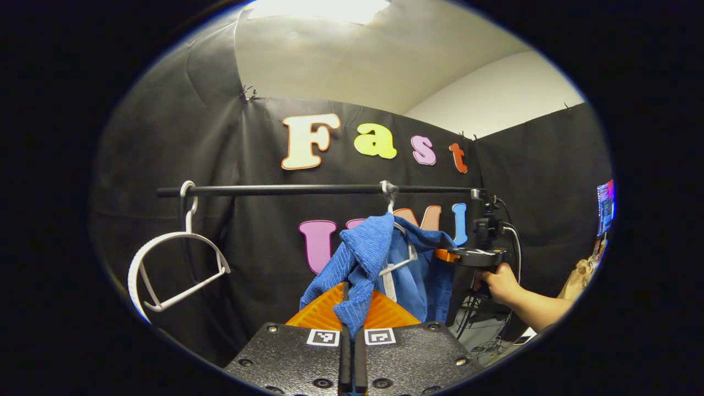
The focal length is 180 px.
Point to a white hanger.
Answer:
[391, 267]

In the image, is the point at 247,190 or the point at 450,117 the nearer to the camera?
the point at 247,190

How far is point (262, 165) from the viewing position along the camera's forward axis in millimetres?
623

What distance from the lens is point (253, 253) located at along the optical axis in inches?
21.05

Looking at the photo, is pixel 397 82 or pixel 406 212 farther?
pixel 397 82

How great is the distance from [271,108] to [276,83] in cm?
107.6

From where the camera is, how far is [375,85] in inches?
60.44

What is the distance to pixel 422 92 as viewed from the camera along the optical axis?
164.7cm

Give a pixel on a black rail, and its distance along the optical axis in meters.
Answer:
[308, 190], 0.270 meters

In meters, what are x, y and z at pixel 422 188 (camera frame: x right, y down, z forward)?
(0.163, -0.033, 0.383)

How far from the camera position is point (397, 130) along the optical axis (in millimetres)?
888

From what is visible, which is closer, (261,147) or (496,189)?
(261,147)

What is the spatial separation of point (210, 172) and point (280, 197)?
0.291m

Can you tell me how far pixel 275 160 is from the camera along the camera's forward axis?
25.46 inches

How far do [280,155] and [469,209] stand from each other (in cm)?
107.5

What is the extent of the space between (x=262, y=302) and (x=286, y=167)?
0.607m

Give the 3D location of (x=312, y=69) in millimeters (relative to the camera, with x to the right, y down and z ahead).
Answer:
(-379, -1412, 1185)

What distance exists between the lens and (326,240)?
656 mm

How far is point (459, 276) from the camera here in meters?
0.818
